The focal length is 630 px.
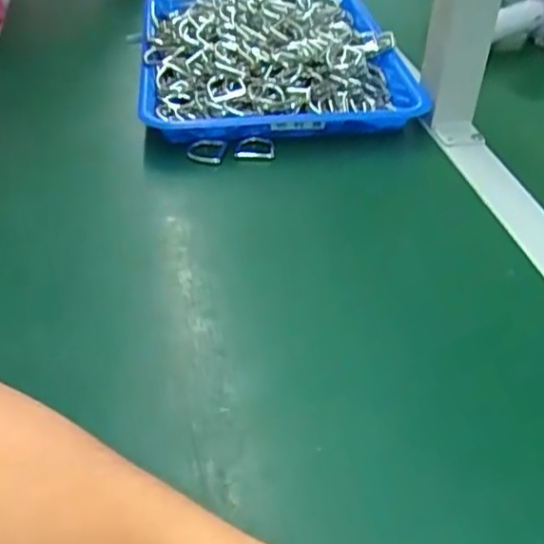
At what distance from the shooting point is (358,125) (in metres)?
0.543

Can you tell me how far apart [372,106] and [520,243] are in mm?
171

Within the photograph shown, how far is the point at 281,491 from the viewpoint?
1.028ft

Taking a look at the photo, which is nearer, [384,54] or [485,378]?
[485,378]

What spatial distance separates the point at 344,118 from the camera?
0.536m

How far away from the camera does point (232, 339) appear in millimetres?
379

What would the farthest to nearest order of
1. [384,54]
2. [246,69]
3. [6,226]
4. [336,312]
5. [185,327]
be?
[384,54], [246,69], [6,226], [336,312], [185,327]

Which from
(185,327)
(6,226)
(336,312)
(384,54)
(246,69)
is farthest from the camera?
(384,54)

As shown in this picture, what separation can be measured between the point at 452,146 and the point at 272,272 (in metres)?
0.224

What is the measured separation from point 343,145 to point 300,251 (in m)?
0.142

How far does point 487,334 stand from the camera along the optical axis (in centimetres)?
44.7

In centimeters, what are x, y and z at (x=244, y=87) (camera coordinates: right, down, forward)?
(-2.3, -15.9, 54.8)

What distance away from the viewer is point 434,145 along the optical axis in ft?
1.776

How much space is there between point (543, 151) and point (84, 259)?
0.614 metres

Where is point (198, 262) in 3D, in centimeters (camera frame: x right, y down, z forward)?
(-4.9, -0.7, 42.4)

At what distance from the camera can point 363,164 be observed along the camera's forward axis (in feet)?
1.730

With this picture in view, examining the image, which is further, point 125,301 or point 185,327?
point 125,301

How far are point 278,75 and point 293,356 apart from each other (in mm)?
282

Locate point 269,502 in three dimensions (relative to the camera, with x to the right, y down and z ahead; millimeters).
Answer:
(-1, 113, 306)

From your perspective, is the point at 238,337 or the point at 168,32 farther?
the point at 168,32

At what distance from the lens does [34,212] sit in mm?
480

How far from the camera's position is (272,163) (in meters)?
0.520

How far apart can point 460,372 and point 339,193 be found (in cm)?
16.2
